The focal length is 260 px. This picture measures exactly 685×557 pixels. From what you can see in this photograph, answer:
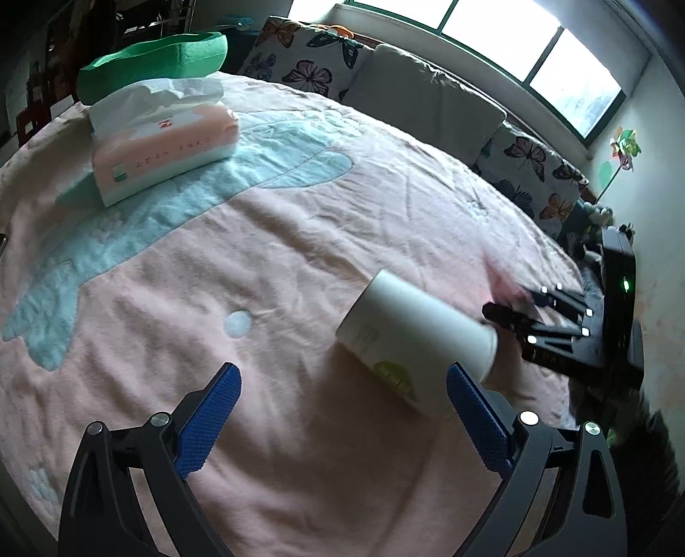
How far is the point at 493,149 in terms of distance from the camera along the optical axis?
32.09 inches

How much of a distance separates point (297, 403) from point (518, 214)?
49.2 centimetres

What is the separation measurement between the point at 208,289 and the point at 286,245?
7.2cm

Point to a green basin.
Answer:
(150, 64)

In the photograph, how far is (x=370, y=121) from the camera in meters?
0.39

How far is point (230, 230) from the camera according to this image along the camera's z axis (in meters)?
0.20

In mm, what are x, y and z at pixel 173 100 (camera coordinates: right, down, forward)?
(-166, -188, 167)

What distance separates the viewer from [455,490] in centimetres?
14.1

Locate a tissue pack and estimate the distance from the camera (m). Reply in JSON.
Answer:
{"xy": [163, 145], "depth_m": 0.172}

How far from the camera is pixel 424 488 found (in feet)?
0.45

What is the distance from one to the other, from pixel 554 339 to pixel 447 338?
11.5 centimetres

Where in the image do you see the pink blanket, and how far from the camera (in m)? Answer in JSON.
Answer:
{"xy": [343, 223], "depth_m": 0.240}

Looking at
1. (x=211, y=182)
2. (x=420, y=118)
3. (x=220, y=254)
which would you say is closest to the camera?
(x=220, y=254)

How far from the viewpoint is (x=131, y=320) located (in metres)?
0.14

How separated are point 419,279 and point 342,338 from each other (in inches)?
4.37

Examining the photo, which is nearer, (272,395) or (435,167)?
(272,395)

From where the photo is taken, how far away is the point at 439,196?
31.9 cm

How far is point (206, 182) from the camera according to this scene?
8.62 inches

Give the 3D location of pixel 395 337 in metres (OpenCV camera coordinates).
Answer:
(0.029, 0.025, 0.139)

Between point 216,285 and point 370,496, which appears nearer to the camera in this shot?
point 370,496
